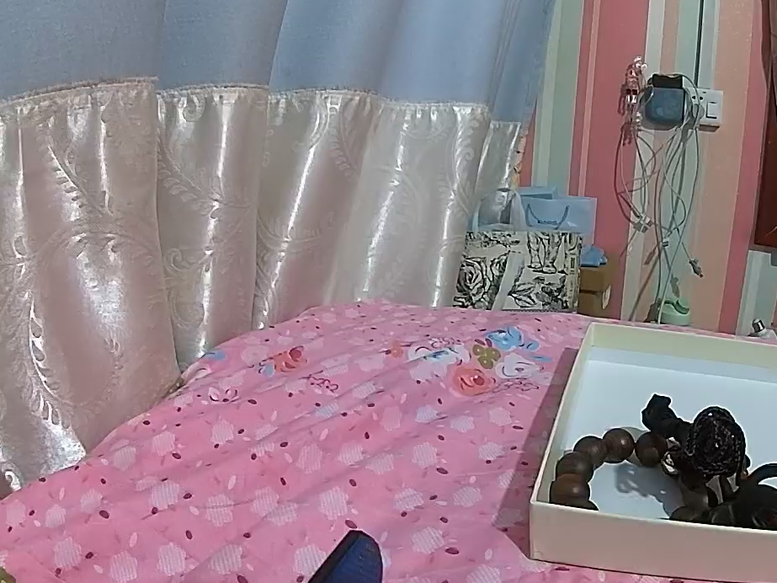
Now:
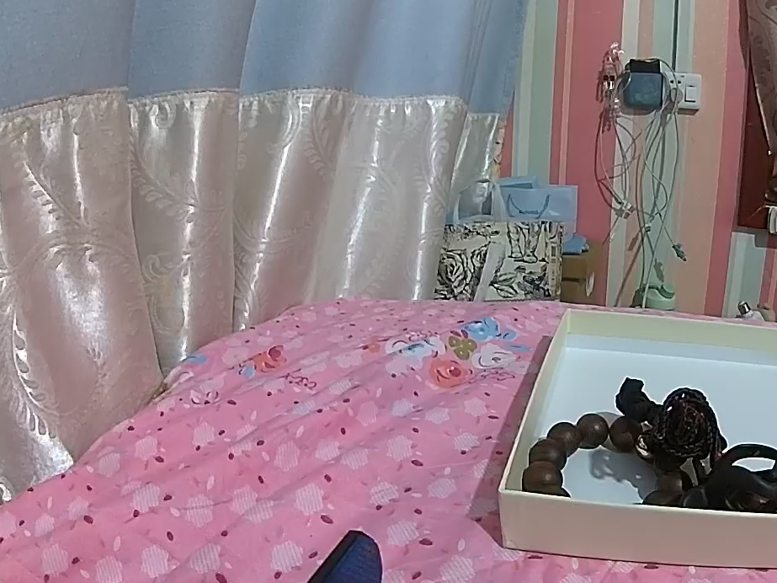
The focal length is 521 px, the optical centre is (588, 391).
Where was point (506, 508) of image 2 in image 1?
[536, 520]
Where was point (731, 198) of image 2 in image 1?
[748, 216]
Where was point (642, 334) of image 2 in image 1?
[666, 349]
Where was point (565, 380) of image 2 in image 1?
[589, 393]
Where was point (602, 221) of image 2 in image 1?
[620, 234]
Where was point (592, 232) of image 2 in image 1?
[609, 244]
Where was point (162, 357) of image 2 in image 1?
[180, 352]
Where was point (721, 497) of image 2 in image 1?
[747, 514]
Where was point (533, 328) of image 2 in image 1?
[555, 340]
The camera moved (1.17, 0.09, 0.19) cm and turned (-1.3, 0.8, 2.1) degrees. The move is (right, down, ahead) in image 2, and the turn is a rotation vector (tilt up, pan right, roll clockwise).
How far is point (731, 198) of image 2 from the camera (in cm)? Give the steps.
Same point in image 1: (748, 216)
Lens distortion: too large to triangulate
Estimated depth ≈ 110.9 cm
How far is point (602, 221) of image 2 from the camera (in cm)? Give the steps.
Same point in image 1: (620, 234)
Lens distortion: small
Corrected for the turn = (620, 234) rotated by (1.3, -0.8, -2.1) degrees = (607, 220)
Parallax in x = 607 - 602 = 5 px, too small to triangulate
Estimated depth ≈ 116.2 cm
